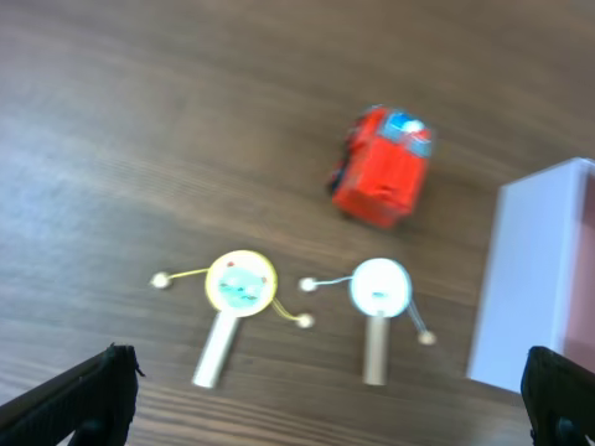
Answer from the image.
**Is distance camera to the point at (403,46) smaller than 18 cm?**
No

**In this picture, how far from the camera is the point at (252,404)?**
30.4 cm

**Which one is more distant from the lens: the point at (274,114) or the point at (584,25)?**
The point at (584,25)

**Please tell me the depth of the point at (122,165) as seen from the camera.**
31.9 cm

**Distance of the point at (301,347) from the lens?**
31.9 cm

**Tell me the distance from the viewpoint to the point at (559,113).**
42.3 cm

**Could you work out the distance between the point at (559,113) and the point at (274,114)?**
32.1 cm

